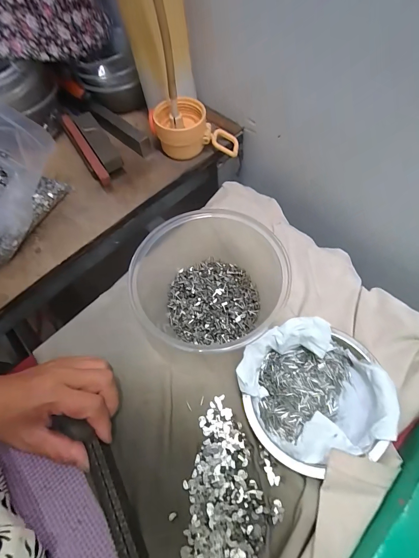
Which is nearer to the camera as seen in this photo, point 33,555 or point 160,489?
point 33,555

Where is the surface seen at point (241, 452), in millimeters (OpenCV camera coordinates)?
(28, 150, 251)

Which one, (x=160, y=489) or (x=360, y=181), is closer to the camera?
(x=160, y=489)

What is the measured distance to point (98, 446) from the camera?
0.826 ft

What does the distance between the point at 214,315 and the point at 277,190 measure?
1.174 ft

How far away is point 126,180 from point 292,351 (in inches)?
11.57

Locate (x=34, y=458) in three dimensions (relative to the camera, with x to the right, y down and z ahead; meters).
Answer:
(-0.158, 0.163, 0.264)

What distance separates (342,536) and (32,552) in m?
0.217

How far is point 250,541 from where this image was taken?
22.3cm

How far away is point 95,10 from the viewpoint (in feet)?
1.158

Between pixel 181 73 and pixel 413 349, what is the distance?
1.238 feet

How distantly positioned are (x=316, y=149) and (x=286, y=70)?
18.9 cm

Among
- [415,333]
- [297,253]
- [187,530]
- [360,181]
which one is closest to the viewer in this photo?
[187,530]

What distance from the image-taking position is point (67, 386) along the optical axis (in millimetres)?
241

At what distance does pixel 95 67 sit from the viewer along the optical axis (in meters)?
0.372

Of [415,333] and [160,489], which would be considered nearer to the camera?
[160,489]

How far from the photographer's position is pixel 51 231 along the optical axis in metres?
0.348

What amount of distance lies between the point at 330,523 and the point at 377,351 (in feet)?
0.499

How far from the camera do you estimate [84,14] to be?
13.95 inches

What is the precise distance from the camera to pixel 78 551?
0.233 m

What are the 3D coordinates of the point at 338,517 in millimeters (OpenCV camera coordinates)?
(94, 173, 212)

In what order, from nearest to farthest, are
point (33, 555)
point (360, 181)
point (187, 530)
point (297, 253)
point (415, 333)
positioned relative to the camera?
point (33, 555) → point (187, 530) → point (415, 333) → point (297, 253) → point (360, 181)

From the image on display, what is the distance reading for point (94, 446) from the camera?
25.1 centimetres
